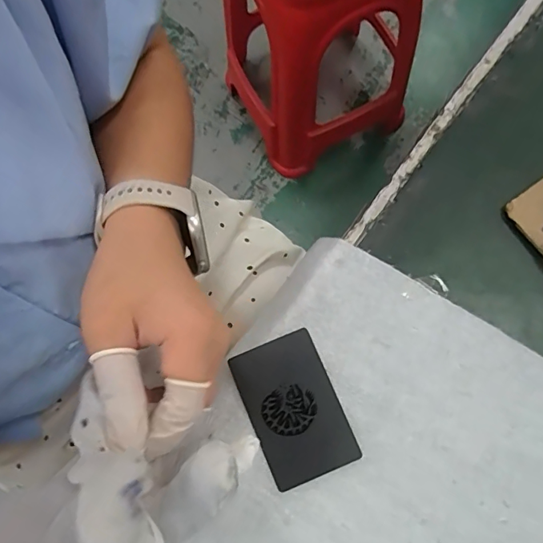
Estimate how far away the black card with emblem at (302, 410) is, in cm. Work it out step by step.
Endpoints: (264, 343), (322, 476)
Real span: about 8.8 cm
Span in the image = sqrt((322 - 264)^2 + (476 - 343)^2) = 145 px
Focal length: about 440 px
Depth = focal length * real span / span in the image = 440 * 8.8 / 145 = 26.7 cm
